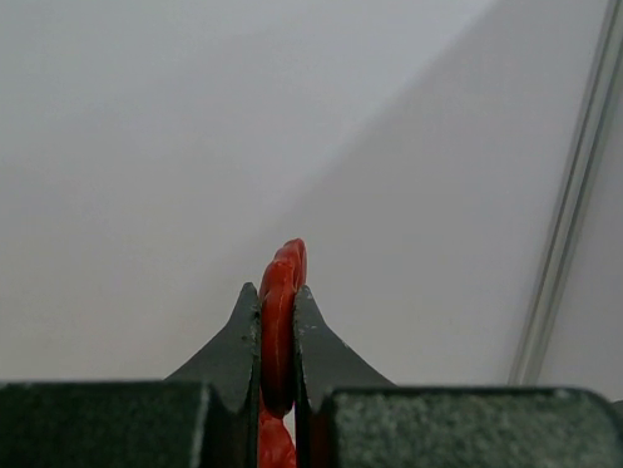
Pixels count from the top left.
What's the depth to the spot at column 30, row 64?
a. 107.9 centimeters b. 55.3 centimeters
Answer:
b
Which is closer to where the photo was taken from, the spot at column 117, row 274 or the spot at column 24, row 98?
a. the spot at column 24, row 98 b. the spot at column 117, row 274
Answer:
a
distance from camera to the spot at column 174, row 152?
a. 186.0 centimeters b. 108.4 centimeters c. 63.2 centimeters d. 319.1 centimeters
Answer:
c
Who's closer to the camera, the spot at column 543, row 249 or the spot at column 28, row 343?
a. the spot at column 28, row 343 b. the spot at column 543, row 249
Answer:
a
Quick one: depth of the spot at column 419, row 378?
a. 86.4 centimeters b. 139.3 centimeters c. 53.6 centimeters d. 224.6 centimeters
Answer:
a
